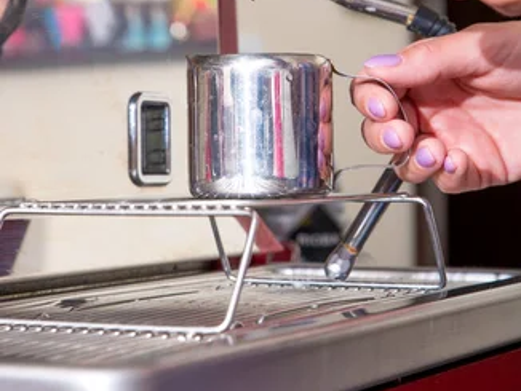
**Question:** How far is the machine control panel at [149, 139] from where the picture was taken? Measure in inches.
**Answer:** Approximately 42.4 inches.

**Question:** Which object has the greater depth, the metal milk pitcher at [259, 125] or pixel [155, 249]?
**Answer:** pixel [155, 249]

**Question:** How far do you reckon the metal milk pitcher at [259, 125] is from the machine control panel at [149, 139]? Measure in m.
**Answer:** 0.198 meters

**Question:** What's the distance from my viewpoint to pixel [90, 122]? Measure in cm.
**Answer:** About 104.0 centimeters from the camera.

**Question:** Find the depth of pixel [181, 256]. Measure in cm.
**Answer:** 107.7 centimeters.

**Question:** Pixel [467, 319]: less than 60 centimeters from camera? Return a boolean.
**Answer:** False

